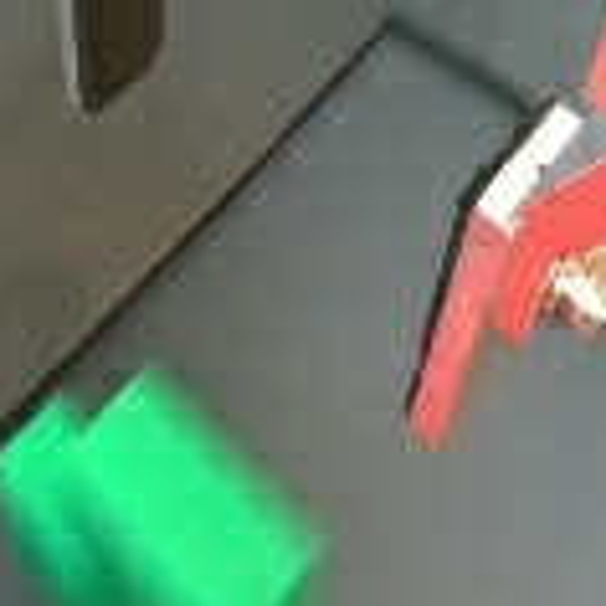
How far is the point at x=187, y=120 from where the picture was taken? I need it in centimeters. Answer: About 37.1 cm
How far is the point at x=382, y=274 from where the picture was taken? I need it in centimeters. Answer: About 37.7 cm
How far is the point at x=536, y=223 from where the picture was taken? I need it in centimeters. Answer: About 11.7 cm
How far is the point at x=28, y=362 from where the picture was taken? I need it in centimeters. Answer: About 31.7 cm
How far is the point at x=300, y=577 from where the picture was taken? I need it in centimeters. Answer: About 19.1 cm
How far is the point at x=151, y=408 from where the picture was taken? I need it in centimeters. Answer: About 20.8 cm
